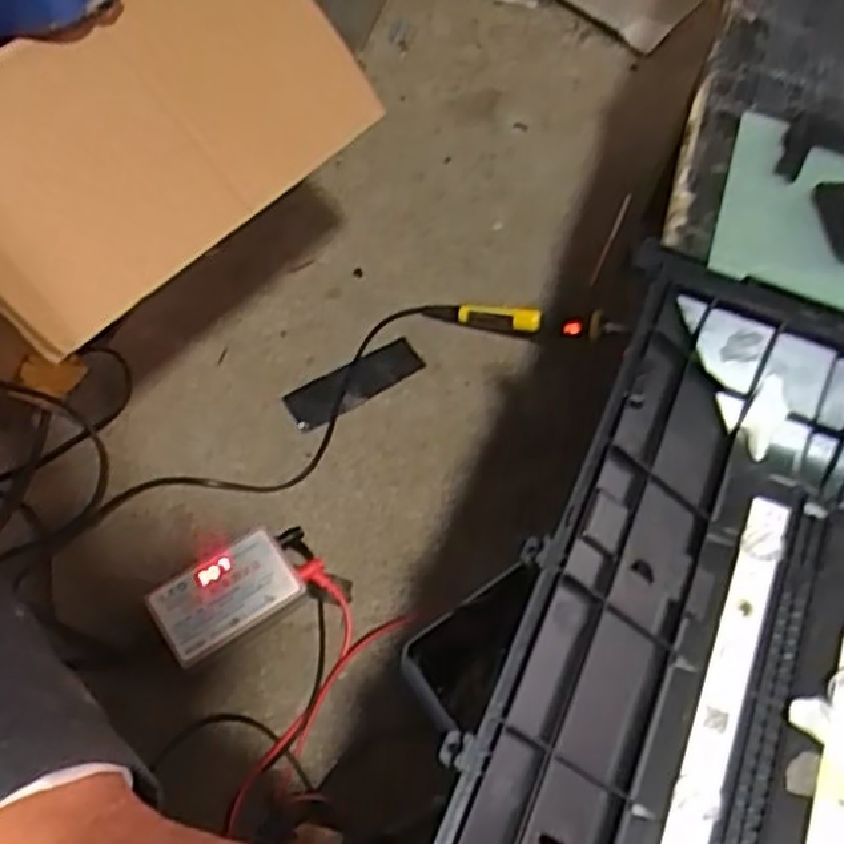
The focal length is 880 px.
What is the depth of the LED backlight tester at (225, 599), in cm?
61.0
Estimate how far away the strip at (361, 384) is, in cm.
71.1
